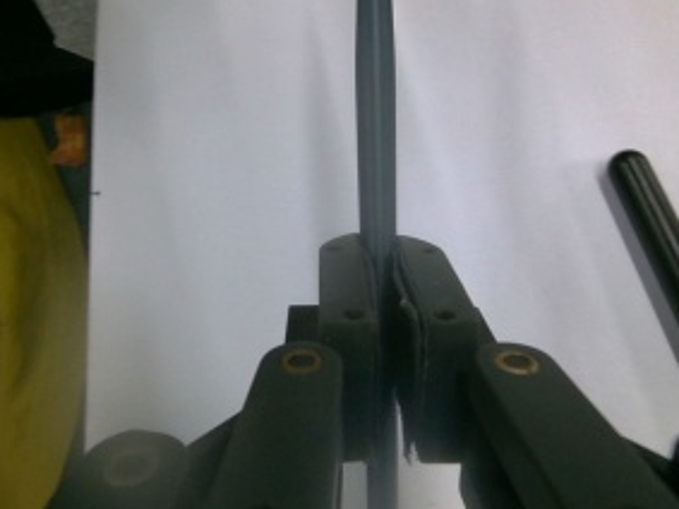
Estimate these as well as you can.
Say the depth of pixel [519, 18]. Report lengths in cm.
19.2 cm.

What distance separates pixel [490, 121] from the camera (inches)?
7.1 in.

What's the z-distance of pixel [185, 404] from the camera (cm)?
16.3 cm.

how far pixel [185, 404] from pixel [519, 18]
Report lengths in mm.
180 mm.

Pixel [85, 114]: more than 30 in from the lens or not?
No.

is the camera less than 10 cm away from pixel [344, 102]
No.

